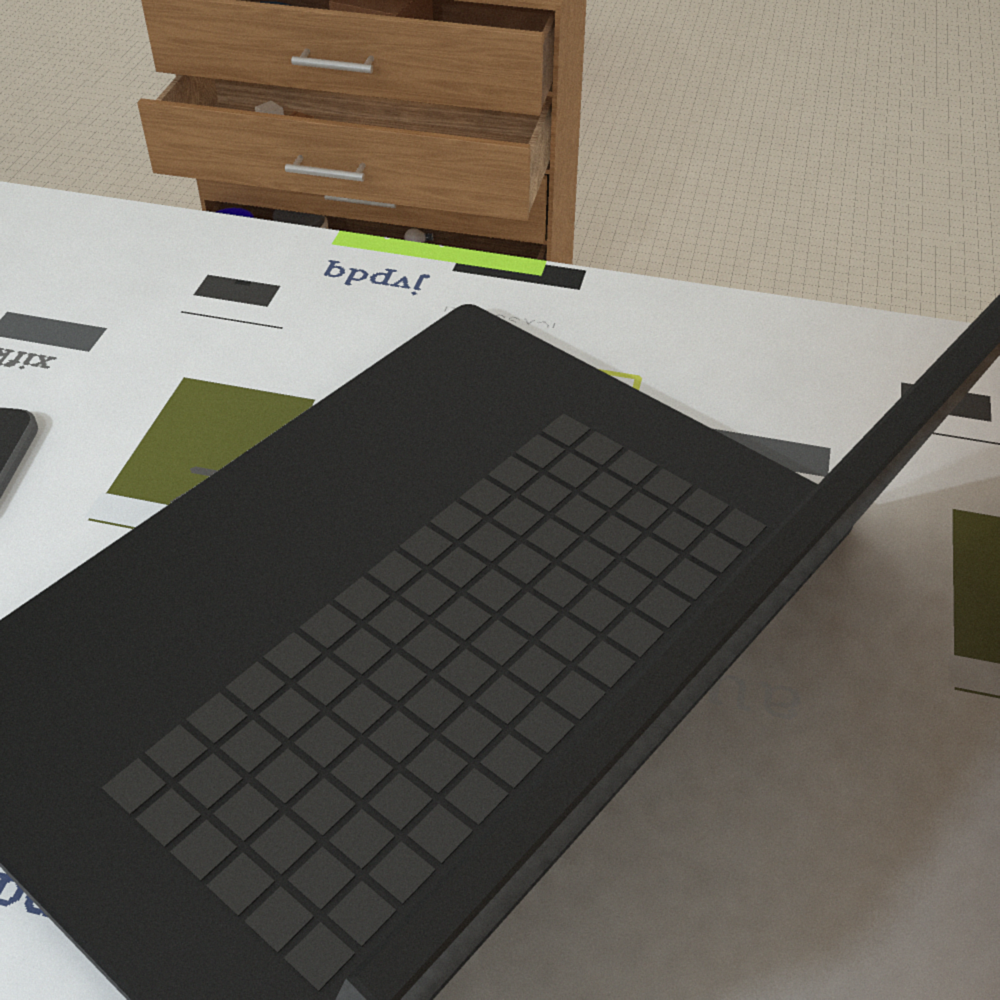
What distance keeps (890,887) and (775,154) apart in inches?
91.09

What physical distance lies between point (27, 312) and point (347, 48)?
110.9 cm

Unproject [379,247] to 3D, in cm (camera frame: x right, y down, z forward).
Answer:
(-6.8, -14.3, 69.0)

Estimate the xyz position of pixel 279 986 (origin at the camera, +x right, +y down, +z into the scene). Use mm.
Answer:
(-69, 153, 383)

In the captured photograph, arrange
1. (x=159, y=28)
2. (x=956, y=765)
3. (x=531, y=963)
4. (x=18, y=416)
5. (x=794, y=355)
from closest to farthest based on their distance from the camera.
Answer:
(x=531, y=963)
(x=956, y=765)
(x=18, y=416)
(x=794, y=355)
(x=159, y=28)

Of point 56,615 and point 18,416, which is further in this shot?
point 18,416

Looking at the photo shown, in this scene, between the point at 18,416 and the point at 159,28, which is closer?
the point at 18,416

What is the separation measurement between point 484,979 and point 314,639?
0.147m

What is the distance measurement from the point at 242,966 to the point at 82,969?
5.6 centimetres

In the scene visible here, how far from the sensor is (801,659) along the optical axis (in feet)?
1.602

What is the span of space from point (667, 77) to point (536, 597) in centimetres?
250.5

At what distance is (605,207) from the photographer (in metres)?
2.385

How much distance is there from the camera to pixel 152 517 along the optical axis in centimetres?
52.6

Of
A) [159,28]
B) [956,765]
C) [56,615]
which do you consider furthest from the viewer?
[159,28]

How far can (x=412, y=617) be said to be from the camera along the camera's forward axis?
48.6 cm

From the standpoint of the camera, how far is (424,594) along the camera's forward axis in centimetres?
49.4

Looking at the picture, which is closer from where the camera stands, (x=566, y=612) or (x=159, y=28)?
(x=566, y=612)

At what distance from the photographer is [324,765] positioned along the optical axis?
43.8 centimetres

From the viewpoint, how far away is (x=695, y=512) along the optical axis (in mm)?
527

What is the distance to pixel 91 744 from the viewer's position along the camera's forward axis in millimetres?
446

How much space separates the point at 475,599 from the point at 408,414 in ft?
0.385

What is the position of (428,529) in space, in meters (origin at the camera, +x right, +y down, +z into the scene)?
(-0.030, 0.013, 0.520)

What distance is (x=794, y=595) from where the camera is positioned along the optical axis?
511 millimetres
